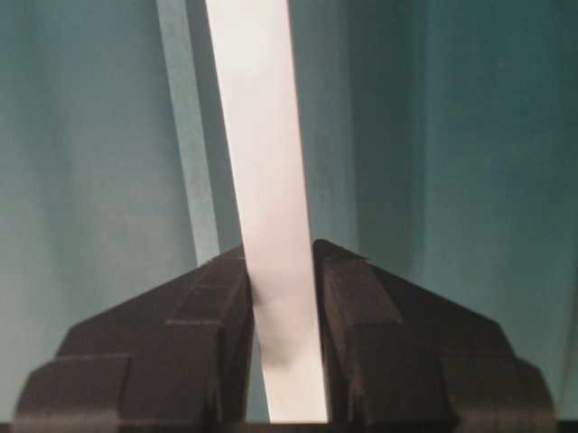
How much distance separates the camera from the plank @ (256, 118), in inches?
~4.6 inches
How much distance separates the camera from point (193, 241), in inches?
~11.4 inches
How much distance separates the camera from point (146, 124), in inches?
~10.4 inches
